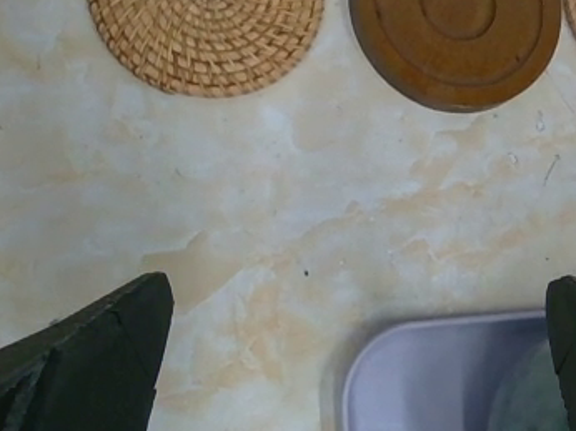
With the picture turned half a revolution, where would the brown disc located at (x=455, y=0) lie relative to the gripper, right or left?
left
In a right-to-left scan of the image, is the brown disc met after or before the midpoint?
before
